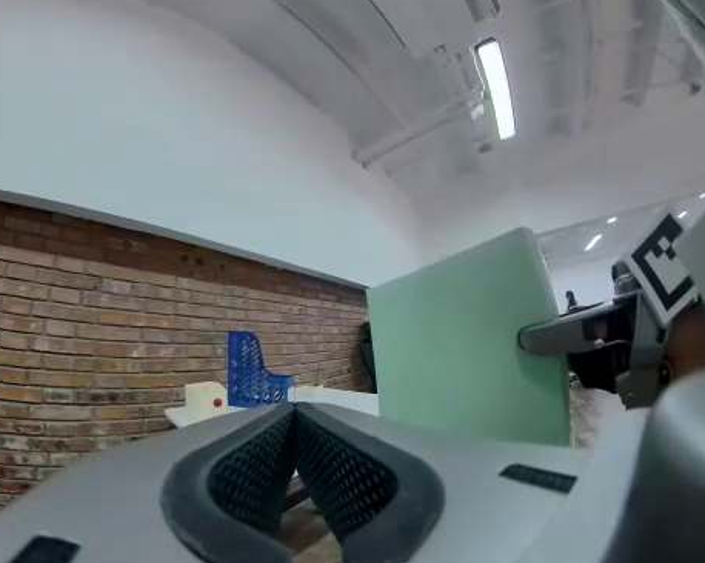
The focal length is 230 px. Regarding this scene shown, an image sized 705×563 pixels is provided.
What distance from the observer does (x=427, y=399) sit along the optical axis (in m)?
0.259

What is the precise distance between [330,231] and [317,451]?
1.535 m

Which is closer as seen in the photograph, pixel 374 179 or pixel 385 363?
pixel 385 363

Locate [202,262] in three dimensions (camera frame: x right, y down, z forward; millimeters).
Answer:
(-659, -93, 890)

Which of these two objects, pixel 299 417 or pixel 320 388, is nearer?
pixel 299 417

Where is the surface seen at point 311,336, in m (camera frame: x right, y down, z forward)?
(-0.247, 0.343, 1.409)

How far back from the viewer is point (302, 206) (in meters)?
1.361

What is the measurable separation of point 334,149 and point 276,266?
52.51 inches

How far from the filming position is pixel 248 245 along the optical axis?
3.176 ft

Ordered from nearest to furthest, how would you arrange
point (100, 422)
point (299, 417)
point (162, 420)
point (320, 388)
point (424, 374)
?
point (299, 417) → point (424, 374) → point (100, 422) → point (162, 420) → point (320, 388)

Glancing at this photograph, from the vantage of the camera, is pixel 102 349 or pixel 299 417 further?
pixel 102 349

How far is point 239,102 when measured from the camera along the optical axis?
3.525ft

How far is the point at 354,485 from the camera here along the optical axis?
0.218 feet

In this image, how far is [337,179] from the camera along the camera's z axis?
1.823 meters

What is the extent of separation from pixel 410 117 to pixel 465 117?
23.36 inches

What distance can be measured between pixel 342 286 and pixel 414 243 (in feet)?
5.994

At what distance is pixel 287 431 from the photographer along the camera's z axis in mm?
89

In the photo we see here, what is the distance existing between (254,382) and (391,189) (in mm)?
2839

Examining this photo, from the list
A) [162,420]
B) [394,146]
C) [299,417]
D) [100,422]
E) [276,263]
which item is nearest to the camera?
[299,417]

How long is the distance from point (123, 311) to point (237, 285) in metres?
0.530

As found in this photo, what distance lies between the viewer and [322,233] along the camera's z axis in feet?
4.845

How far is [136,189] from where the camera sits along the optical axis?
56.7 centimetres

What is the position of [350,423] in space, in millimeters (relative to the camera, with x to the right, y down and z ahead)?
(1, 57, 85)
